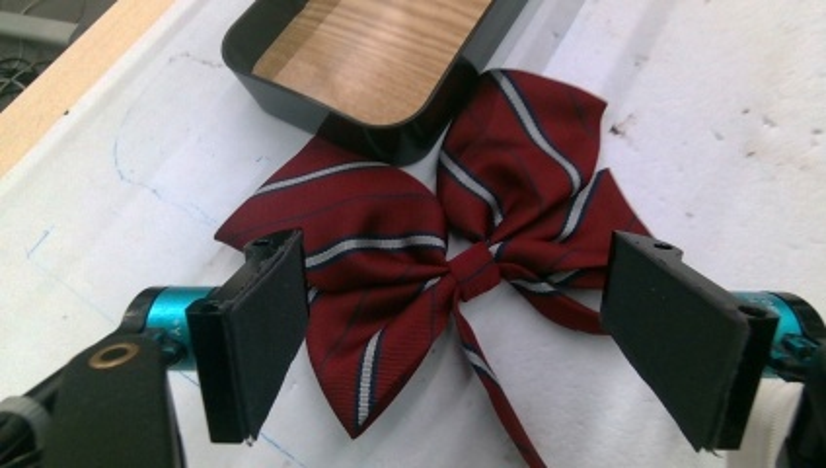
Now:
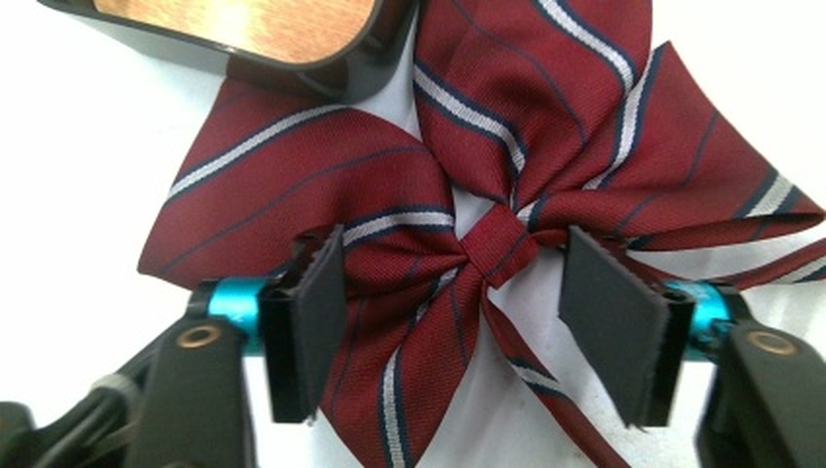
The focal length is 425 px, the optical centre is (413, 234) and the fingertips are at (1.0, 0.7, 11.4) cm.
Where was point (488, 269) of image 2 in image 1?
[462, 280]
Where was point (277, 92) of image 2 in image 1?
[346, 148]
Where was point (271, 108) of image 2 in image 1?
[340, 157]
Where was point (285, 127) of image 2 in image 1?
[345, 168]
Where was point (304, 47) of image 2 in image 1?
[373, 118]
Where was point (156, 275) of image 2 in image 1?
[227, 242]
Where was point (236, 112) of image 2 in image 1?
[315, 154]
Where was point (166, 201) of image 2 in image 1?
[249, 196]
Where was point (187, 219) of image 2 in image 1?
[261, 210]
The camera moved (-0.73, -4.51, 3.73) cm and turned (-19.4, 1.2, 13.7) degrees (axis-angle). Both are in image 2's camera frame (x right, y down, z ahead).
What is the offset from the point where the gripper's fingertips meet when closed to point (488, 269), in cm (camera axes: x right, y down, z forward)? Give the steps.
Same point in image 1: (462, 280)
Lens distortion: small
Without the rotation = (462, 280) rotated by (19.4, -1.2, -13.7) degrees = (446, 123)
Shift in y = 123 - 269 = -146 px
Pixels from centre = 123 - 234 = -111 px
Depth = (focal length * move down - pixels from centre * move ahead) / shift = (425 * (-4.51) - (-111) * 3.73) / (-146) = (-1916.75 - (-414.03)) / (-146) = -1502.72 / (-146) = 10.3 cm
Right of the camera = (x - centre x) * depth / focal length = (488 - 413) * 10.3 / 425 = 1.8 cm
Down from the camera = (y - centre y) * depth / focal length = (269 - 234) * 10.3 / 425 = 0.8 cm
From the fingertips = (right, down, depth) - fingertips = (1.8, 0.8, 10.3) - (1.0, 0.7, 11.4) = (0.8, 0.1, -1.1) cm
If I closed now, would that point be between the fingertips? yes
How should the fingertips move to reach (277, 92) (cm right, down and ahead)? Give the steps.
Same point in image 1: (346, 148)
Lens distortion: small
Without the rotation = (346, 148) rotated by (19.4, -1.2, -13.7) degrees = (287, 5)
Shift in y = 5 - 92 = -87 px
Pixels from centre = 5 - 234 = -229 px
Depth = (focal length * move down - pixels from centre * move ahead) / shift = (425 * (-4.51) - (-229) * 3.73) / (-87) = (-1916.75 - (-854.17)) / (-87) = -1062.58 / (-87) = 12.2 cm
Right of the camera = (x - centre x) * depth / focal length = (277 - 413) * 12.2 / 425 = -3.9 cm
Down from the camera = (y - centre y) * depth / focal length = (92 - 234) * 12.2 / 425 = -4.1 cm
From the fingertips = (right, down, depth) - fingertips = (-3.9, -4.1, 12.2) - (1.0, 0.7, 11.4) = (-4.9, -4.8, 0.8) cm
If I closed now, would that point be between the fingertips? no
